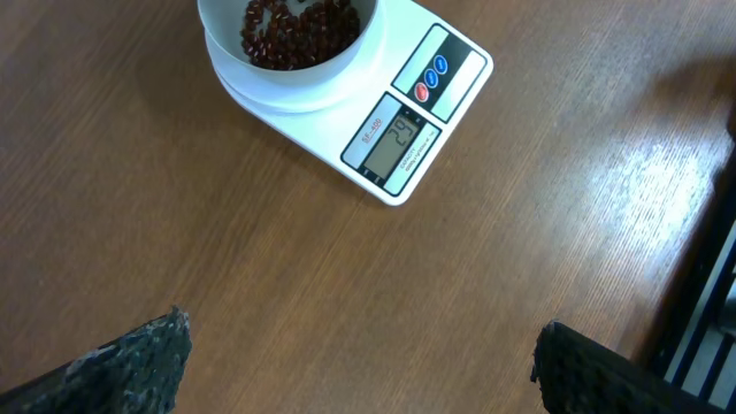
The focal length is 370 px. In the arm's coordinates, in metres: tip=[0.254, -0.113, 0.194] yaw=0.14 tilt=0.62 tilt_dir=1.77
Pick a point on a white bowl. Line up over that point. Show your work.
White bowl: pixel (228, 16)
Where the gripper would land: (376, 292)
Error right in the image ≈ -0.109 m
Error up in the image ≈ 0.199 m
Image right, in the arm's axes = (cos(yaw), sin(yaw)) = (cos(0.14), sin(0.14)) = (0.990, 0.140)
Image up, in the arm's axes = (-sin(yaw), cos(yaw)) = (-0.140, 0.990)
Move = error right × image right + error up × image up = -0.109 × (0.990, 0.140) + 0.199 × (-0.140, 0.990) = (-0.136, 0.182) m
Target = tip + move = (0.254, -0.113) + (-0.136, 0.182) = (0.118, 0.069) m
Distance to move = √((-0.136)² + 0.182²) = 0.227 m
Lined up to begin with (within 0.02 m)? 0.227 ≥ 0.02, so no
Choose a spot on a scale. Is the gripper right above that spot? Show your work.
Scale: pixel (372, 116)
Where the gripper would land: (376, 292)
Error right in the image ≈ -0.004 m
Error up in the image ≈ 0.138 m
Image right, in the arm's axes = (cos(yaw), sin(yaw)) = (cos(0.14), sin(0.14)) = (0.990, 0.140)
Image up, in the arm's axes = (-sin(yaw), cos(yaw)) = (-0.140, 0.990)
Move = error right × image right + error up × image up = -0.004 × (0.990, 0.140) + 0.138 × (-0.140, 0.990) = (-0.023, 0.136) m
Target = tip + move = (0.254, -0.113) + (-0.023, 0.136) = (0.231, 0.023) m
Distance to move = √((-0.023)² + 0.136²) = 0.138 m
Lined up (within 0.02 m)? 0.138 ≥ 0.02, so no
